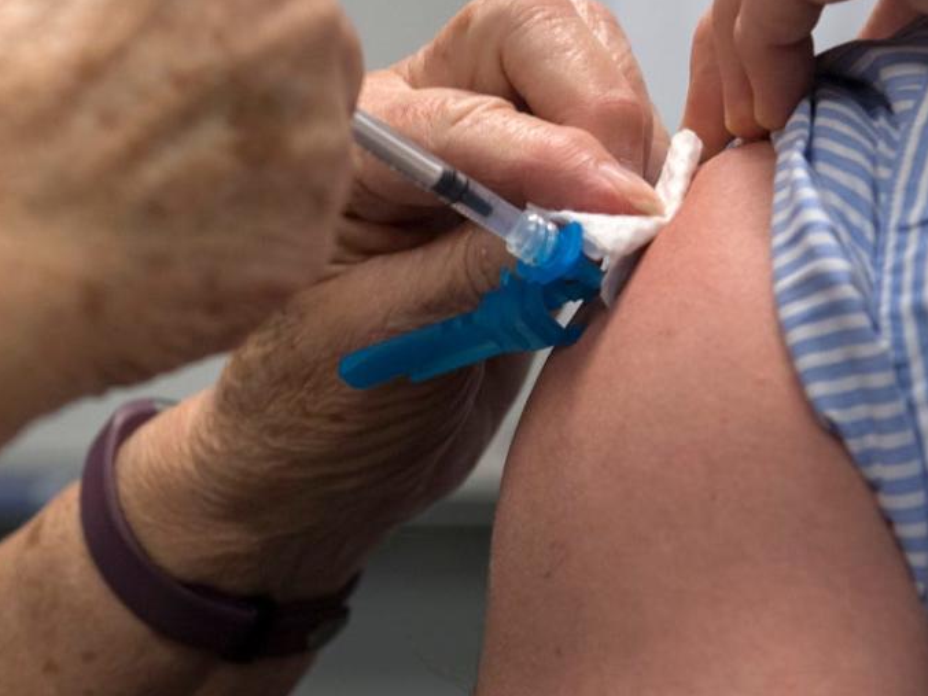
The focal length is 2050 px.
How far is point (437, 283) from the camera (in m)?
0.38
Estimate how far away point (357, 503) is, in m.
0.43
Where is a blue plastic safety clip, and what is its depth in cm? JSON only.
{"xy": [486, 321], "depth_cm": 35.1}
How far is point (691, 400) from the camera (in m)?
0.33
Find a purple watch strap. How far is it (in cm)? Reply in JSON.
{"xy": [179, 597], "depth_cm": 42.7}
